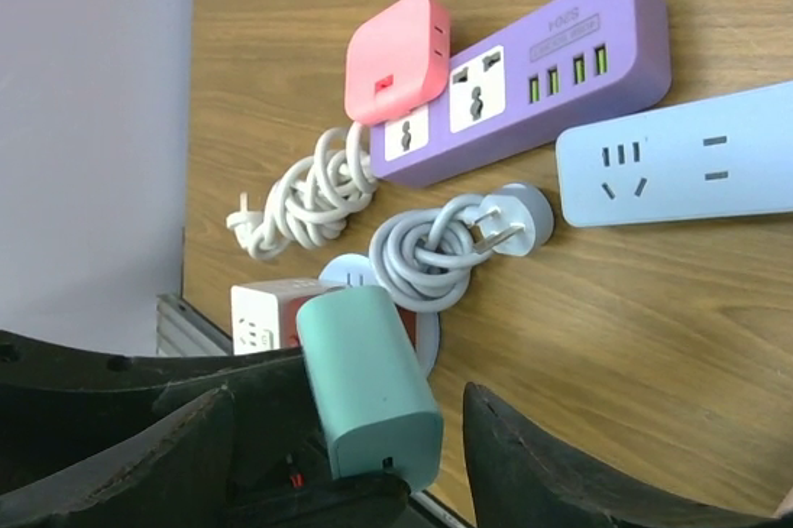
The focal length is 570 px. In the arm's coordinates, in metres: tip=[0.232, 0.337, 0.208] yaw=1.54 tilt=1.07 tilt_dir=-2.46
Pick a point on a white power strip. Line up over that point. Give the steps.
White power strip: at (745, 154)
Where the gripper would land: (655, 327)
Gap right in the picture ≈ 0.042 m
Gap up in the picture ≈ 0.070 m
Picture right, in the arm's axes = (cos(yaw), sin(yaw)) = (cos(1.54), sin(1.54)) = (0.031, 1.000)
Picture up, in the arm's axes = (-sin(yaw), cos(yaw)) = (-1.000, 0.031)
Move = gap right * picture right + gap up * picture up = 0.042 * (0.031, 1.000) + 0.070 * (-1.000, 0.031) = (-0.069, 0.044) m
New position = tip + move = (0.232, 0.337) + (-0.069, 0.044) = (0.163, 0.381) m
Length of the move = sqrt((-0.069)^2 + 0.044^2) = 0.082 m
Lined up before moving (within 0.02 m)? 0.082 >= 0.02, so no
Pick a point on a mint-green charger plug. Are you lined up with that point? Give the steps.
Mint-green charger plug: at (375, 404)
Where the gripper would land: (655, 327)
Gap right in the picture ≈ 0.019 m, after correcting for the viewing angle (in raw pixels, the point is left of the landing spot)
Gap up in the picture ≈ 0.005 m, after correcting for the viewing angle (in raw pixels, the point is below the landing spot)
Picture right, in the arm's axes = (cos(yaw), sin(yaw)) = (cos(1.54), sin(1.54)) = (0.031, 1.000)
Picture up, in the arm's axes = (-sin(yaw), cos(yaw)) = (-1.000, 0.031)
Move = gap right * picture right + gap up * picture up = 0.019 * (0.031, 1.000) + 0.005 * (-1.000, 0.031) = (-0.004, 0.019) m
New position = tip + move = (0.232, 0.337) + (-0.004, 0.019) = (0.228, 0.356) m
Length of the move = sqrt((-0.004)^2 + 0.019^2) = 0.019 m
Lined up (within 0.02 m)? 0.019 < 0.02, so yes
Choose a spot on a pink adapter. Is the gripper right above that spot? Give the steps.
Pink adapter: at (398, 52)
Where the gripper would land: (655, 327)
Gap right in the picture ≈ -0.114 m
Gap up in the picture ≈ 0.139 m
Picture right, in the arm's axes = (cos(yaw), sin(yaw)) = (cos(1.54), sin(1.54)) = (0.031, 1.000)
Picture up, in the arm's axes = (-sin(yaw), cos(yaw)) = (-1.000, 0.031)
Move = gap right * picture right + gap up * picture up = -0.114 * (0.031, 1.000) + 0.139 * (-1.000, 0.031) = (-0.143, -0.110) m
New position = tip + move = (0.232, 0.337) + (-0.143, -0.110) = (0.089, 0.227) m
Length of the move = sqrt((-0.143)^2 + (-0.110)^2) = 0.180 m
Lined up (within 0.02 m)? 0.180 >= 0.02, so no
